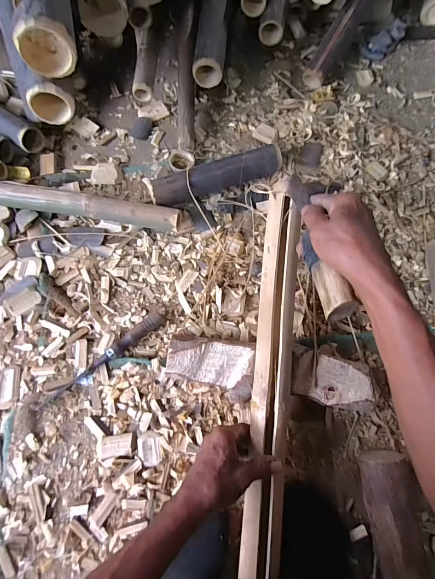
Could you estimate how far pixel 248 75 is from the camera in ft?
2.450

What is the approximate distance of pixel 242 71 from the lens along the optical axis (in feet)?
2.459

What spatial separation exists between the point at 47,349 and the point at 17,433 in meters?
0.133

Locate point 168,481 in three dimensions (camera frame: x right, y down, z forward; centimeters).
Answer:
(-7.5, 29.3, 50.1)

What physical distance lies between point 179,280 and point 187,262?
0.126 ft

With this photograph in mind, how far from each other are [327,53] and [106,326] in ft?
2.409

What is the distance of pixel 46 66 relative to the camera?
0.398 m

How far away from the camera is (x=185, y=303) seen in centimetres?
58.6

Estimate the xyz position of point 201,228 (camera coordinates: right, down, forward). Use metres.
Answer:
(-0.032, -0.122, 0.630)

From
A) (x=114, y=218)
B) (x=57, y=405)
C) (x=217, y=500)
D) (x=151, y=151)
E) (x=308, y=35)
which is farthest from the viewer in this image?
(x=308, y=35)

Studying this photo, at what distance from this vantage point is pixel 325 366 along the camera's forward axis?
0.504 m

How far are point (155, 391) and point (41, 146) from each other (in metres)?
0.565

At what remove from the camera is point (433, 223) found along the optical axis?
62.7 cm

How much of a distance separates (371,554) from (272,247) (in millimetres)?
468

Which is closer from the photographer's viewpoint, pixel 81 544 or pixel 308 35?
pixel 81 544

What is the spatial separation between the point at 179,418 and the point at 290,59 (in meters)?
0.833

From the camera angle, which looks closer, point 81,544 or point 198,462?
point 198,462

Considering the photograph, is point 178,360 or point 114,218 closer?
point 178,360

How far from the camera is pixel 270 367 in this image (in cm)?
46.8

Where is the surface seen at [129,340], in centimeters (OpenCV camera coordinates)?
(-14.8, 8.5, 54.9)

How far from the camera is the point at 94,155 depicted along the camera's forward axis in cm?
68.9

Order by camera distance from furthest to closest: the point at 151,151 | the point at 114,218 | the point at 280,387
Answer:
the point at 151,151 → the point at 114,218 → the point at 280,387

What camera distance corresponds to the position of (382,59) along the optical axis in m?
0.756
